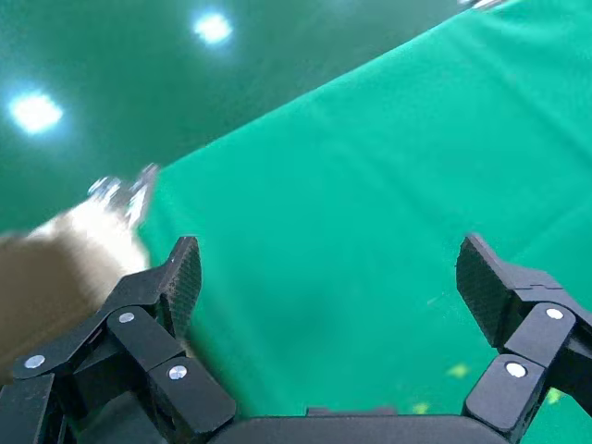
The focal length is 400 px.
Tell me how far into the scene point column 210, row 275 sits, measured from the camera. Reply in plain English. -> 43.4 centimetres, roughly.
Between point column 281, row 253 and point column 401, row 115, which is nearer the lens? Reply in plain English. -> Point column 281, row 253 is nearer.
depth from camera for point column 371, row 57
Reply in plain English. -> About 56.3 centimetres from the camera.
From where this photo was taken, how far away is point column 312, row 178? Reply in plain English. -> Its depth is about 48.7 centimetres.
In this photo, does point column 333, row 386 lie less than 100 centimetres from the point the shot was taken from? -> Yes
